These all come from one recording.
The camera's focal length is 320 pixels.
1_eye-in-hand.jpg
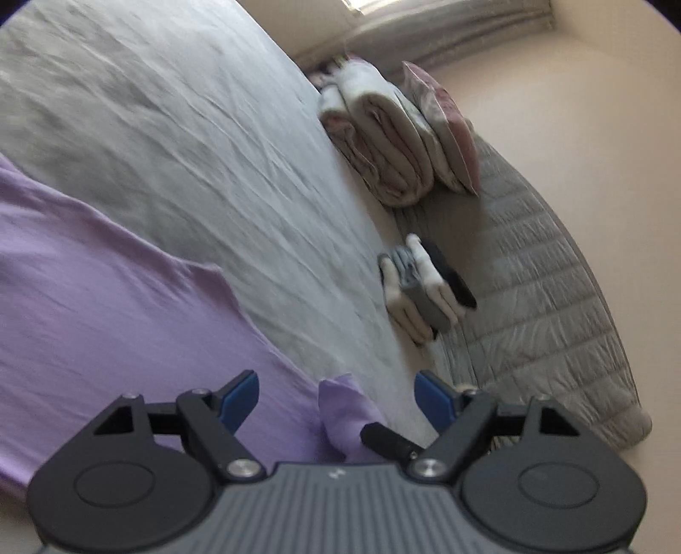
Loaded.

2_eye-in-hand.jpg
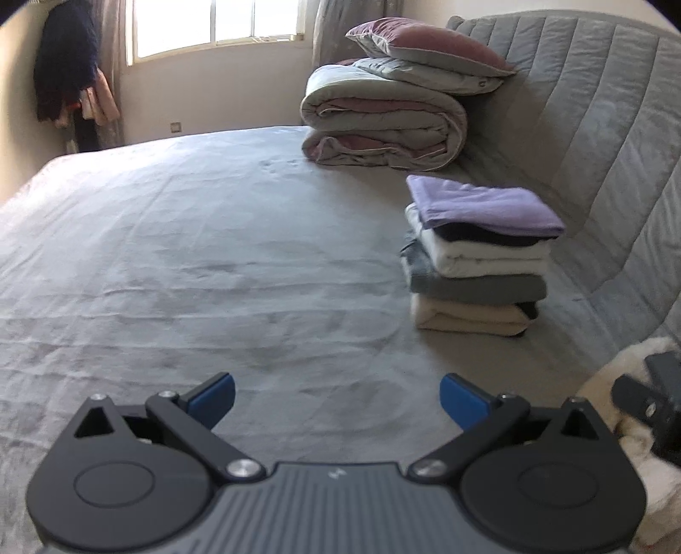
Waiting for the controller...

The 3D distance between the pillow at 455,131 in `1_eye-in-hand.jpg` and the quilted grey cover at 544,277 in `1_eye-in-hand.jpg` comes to sixty-four centimetres.
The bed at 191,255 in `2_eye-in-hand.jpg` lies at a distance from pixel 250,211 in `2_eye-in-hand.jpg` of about nineteen centimetres.
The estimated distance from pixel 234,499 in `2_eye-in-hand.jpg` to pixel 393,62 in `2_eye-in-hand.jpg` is one hundred ten centimetres.
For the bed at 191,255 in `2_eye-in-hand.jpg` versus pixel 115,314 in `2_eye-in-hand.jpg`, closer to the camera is pixel 115,314 in `2_eye-in-hand.jpg`.
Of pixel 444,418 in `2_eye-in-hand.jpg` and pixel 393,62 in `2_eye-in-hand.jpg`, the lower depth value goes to pixel 444,418 in `2_eye-in-hand.jpg`.
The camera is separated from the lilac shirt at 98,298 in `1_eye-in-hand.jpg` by fifteen centimetres.
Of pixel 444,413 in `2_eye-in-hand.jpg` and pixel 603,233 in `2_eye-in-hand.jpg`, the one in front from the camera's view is pixel 444,413 in `2_eye-in-hand.jpg`.
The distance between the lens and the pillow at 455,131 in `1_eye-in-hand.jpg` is one hundred one centimetres.
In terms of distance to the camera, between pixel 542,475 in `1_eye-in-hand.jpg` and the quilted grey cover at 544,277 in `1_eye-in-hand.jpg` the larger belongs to the quilted grey cover at 544,277 in `1_eye-in-hand.jpg`.
